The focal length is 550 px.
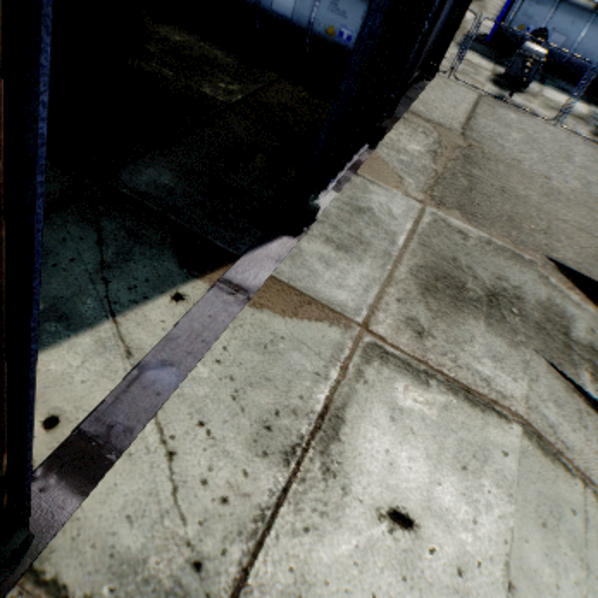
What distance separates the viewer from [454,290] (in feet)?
29.1

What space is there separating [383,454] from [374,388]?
882 mm

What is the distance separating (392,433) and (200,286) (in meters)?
2.90

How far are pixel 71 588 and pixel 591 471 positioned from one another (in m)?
6.47

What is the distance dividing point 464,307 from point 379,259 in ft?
4.77

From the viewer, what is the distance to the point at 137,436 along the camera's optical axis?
206 inches

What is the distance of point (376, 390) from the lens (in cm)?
676

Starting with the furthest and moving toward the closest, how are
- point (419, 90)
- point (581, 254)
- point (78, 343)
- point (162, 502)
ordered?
1. point (419, 90)
2. point (581, 254)
3. point (78, 343)
4. point (162, 502)

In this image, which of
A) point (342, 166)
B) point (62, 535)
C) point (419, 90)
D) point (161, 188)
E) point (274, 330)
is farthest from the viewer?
point (419, 90)

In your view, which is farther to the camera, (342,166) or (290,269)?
(342,166)

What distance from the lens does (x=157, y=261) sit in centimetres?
705

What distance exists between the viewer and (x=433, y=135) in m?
13.4

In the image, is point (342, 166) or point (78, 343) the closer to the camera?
point (78, 343)

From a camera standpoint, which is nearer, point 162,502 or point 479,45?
point 162,502

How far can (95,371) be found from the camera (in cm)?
557

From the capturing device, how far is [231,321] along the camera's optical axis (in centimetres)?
669

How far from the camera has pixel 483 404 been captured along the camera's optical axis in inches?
285

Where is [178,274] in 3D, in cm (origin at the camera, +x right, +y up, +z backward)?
(-157, 32, -700)

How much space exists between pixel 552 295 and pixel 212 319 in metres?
6.33

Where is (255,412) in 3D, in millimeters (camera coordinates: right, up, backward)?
(-478, -1204, -5913)

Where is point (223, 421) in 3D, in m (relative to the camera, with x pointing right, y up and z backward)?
(-0.80, -1.25, -5.70)

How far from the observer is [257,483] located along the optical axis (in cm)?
535

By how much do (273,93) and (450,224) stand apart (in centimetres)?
497
